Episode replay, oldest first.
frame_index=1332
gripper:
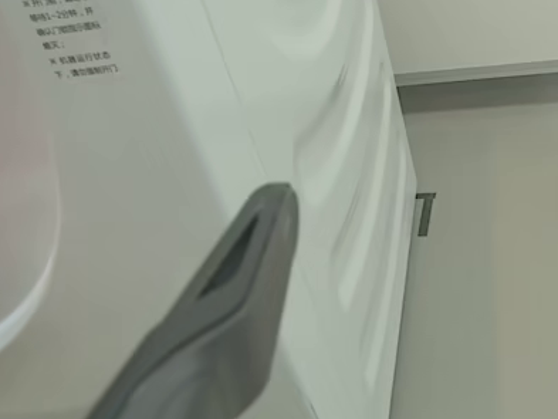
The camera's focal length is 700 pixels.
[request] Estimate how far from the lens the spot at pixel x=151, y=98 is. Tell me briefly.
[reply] Somewhere near 30.9 cm.
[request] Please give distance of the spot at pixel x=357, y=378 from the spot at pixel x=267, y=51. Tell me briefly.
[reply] 25.4 cm
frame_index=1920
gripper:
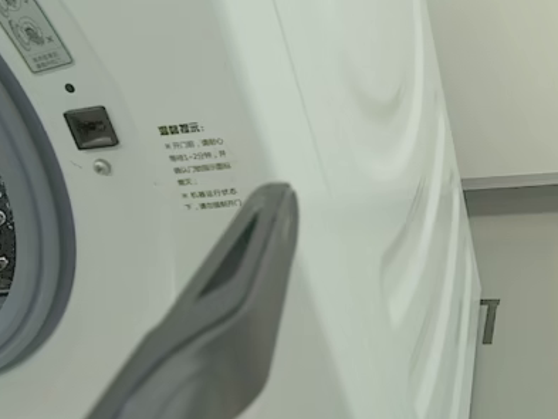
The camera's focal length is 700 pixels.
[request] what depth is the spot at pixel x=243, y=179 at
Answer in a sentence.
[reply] The spot at pixel x=243, y=179 sits about 32.0 cm away.
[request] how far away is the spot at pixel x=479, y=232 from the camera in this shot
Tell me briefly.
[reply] Approximately 100.9 cm.
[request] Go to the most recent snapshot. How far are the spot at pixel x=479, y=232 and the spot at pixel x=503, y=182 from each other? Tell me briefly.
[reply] About 8.9 cm apart.
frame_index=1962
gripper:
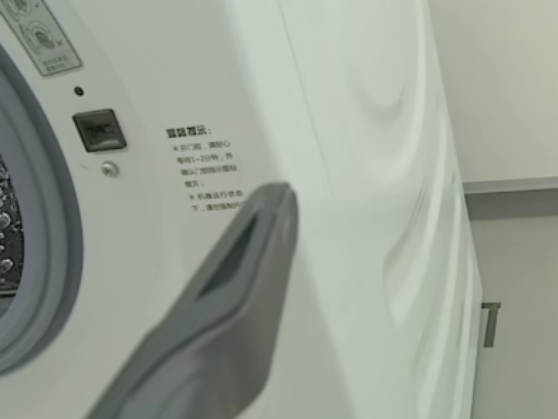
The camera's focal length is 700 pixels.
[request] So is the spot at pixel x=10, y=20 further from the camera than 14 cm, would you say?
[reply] yes
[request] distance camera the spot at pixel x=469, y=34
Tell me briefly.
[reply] About 86.5 cm.
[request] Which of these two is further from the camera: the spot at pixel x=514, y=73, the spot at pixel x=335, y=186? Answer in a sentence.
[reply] The spot at pixel x=514, y=73 lies farther out.
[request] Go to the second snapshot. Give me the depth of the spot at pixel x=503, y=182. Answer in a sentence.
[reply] That's 96.2 cm.
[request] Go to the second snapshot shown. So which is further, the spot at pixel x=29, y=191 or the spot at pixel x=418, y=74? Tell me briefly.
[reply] The spot at pixel x=418, y=74, by depth.
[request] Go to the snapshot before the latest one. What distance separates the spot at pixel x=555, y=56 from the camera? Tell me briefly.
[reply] About 83.9 cm from the camera.
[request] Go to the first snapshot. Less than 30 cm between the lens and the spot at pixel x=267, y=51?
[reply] no
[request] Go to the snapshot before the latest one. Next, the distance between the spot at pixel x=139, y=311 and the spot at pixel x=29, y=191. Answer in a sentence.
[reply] I get 8.5 cm.
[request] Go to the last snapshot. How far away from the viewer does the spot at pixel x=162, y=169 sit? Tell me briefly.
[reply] Maybe 33.4 cm.
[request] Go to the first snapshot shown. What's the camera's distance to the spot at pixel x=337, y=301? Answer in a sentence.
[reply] I'd estimate 49.9 cm.
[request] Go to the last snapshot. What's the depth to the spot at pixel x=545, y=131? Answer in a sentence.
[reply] It's 89.8 cm away.
